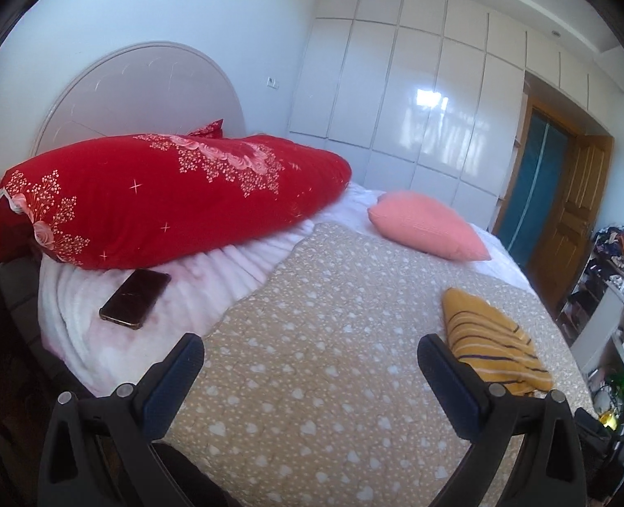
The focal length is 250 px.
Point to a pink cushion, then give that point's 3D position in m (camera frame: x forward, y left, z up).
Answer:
(429, 228), at (0.693, -0.350, 0.077)

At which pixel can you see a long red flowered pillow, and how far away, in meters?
(162, 199), 0.363 meters

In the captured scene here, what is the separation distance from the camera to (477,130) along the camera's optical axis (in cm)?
166.8

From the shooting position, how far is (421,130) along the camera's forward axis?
1869mm

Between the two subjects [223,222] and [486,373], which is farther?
[223,222]

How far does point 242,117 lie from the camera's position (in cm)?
161.0

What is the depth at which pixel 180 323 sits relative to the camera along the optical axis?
12.83 inches

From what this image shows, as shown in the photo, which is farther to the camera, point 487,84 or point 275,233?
point 487,84

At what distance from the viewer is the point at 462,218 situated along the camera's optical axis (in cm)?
73.3

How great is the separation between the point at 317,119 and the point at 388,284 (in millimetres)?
2101

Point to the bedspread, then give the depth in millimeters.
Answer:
(335, 314), 422 millimeters

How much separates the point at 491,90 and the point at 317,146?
5.837 ft

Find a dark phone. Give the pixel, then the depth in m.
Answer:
(135, 291), 0.346 m

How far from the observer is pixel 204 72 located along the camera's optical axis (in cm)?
109.9

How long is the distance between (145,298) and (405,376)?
0.42m

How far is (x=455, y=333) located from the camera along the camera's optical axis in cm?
36.2

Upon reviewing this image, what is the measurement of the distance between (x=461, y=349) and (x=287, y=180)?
517 millimetres

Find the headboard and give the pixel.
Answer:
(137, 92)

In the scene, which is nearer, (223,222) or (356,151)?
(223,222)

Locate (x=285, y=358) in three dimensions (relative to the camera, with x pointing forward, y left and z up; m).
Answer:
(0.315, 0.036, -0.139)

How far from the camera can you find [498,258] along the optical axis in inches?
35.33

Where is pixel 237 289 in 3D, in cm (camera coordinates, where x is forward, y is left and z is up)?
(42.5, 13.0, -6.2)
